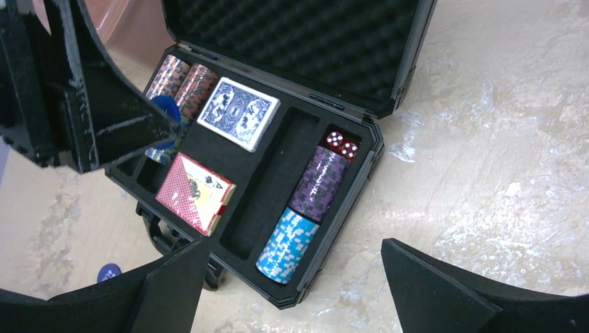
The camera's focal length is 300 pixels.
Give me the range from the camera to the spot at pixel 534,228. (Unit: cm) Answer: 28.3 cm
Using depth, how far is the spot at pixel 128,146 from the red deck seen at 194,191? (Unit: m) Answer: 0.145 m
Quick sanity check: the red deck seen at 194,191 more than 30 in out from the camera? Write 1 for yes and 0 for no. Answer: 0
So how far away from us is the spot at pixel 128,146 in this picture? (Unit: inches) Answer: 8.3 in
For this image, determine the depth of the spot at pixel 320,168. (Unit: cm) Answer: 29.8 cm
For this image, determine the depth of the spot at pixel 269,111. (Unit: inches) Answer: 13.3 in
